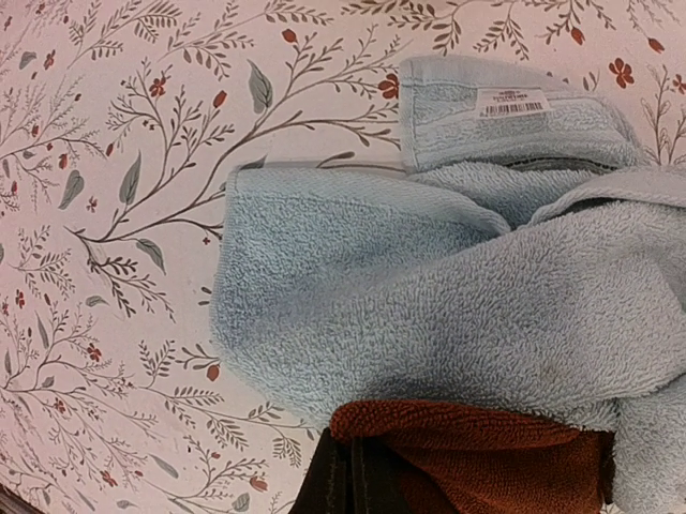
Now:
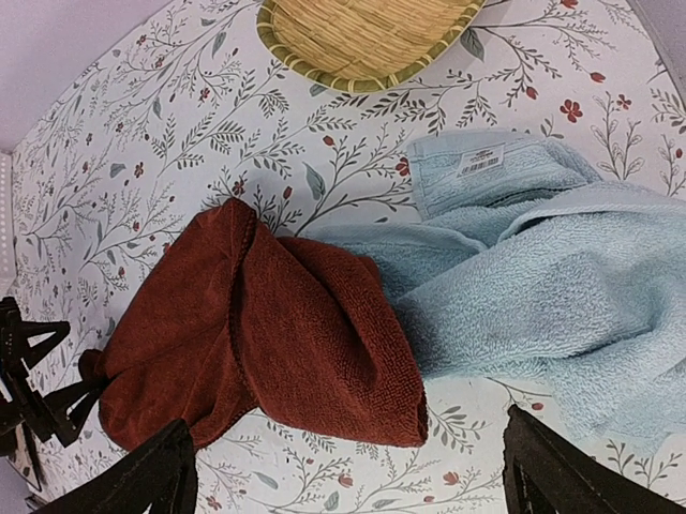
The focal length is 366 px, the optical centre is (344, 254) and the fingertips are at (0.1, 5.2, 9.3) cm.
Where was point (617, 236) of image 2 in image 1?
out of view
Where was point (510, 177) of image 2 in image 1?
[550, 135]
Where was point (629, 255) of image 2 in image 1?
out of view
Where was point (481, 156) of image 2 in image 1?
[510, 97]
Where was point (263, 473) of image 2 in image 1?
[160, 458]
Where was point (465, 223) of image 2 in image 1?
[476, 186]
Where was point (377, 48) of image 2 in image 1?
out of view
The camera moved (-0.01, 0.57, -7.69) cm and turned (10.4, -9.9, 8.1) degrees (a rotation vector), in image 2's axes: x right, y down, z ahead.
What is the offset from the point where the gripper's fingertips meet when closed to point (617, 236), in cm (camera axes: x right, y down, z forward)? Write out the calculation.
Same point in image 1: out of view, so can't triangulate
Estimated depth ~ 14.8 cm
Right of the camera ~ 13.7 cm
Down from the camera ~ -0.9 cm
Offset = (right, down, depth) - fingertips = (13.7, -0.9, 14.8) - (0.1, 5.2, 9.3) = (13.6, -6.1, 5.5) cm
Between the fingers? no
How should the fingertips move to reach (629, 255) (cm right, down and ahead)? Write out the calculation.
Same point in image 1: out of view, so can't triangulate
Estimated depth ~ 15.0 cm
Right of the camera ~ 14.8 cm
Down from the camera ~ 0.0 cm
Offset = (right, down, depth) - fingertips = (14.8, 0.0, 15.0) - (0.1, 5.2, 9.3) = (14.7, -5.2, 5.7) cm
Between the fingers? no
